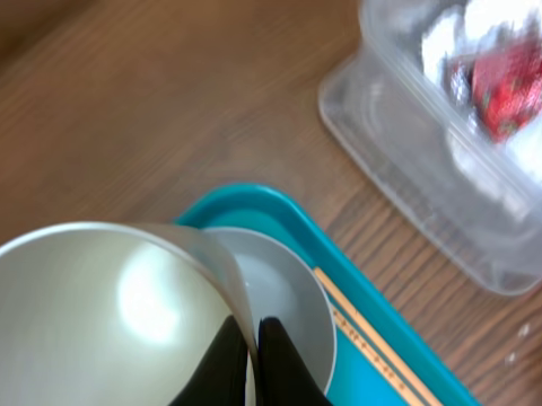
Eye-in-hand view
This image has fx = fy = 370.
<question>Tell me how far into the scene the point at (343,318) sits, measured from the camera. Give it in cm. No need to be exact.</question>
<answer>24 centimeters</answer>
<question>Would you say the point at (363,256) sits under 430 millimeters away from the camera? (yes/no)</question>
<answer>yes</answer>
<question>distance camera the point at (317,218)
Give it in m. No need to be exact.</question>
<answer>0.26 meters</answer>
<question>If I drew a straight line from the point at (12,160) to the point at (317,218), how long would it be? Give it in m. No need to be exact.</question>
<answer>0.23 meters</answer>
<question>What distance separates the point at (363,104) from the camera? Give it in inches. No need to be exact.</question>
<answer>10 inches</answer>
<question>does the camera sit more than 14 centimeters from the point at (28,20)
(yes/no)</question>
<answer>yes</answer>
